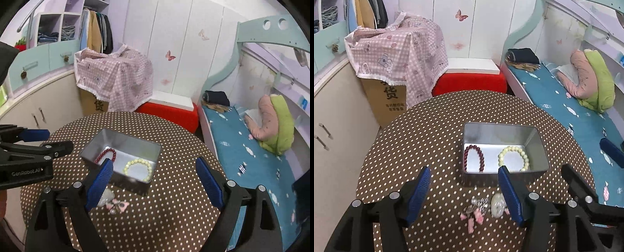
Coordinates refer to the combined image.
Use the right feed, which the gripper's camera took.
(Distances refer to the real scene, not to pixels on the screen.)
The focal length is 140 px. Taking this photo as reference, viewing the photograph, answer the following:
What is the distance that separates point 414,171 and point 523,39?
66.00 inches

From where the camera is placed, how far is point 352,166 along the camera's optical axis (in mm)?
633

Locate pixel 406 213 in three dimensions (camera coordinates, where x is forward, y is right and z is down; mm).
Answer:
(60, -34, 48)

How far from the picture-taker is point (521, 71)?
1.264 meters

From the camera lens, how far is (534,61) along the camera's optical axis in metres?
1.248

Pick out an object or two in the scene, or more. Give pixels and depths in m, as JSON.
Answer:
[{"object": "silver tin", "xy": [541, 149], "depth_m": 0.229}, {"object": "brown table", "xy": [424, 140], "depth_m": 0.297}]

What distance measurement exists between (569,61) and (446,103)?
79.39 inches

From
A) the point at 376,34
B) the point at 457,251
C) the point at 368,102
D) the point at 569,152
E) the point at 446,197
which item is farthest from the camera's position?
the point at 368,102

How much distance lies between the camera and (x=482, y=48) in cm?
140.1

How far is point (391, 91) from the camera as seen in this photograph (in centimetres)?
84.5

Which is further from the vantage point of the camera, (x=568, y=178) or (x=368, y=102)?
(x=368, y=102)

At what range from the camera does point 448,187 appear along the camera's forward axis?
0.232m

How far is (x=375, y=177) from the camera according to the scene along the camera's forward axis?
222 mm

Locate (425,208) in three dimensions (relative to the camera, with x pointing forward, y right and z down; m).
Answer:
(0.200, -0.075, 0.141)

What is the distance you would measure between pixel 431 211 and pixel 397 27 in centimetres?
140.7

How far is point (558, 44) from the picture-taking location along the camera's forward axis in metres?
1.294

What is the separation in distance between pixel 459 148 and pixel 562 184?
0.253m

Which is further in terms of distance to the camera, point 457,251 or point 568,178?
point 457,251
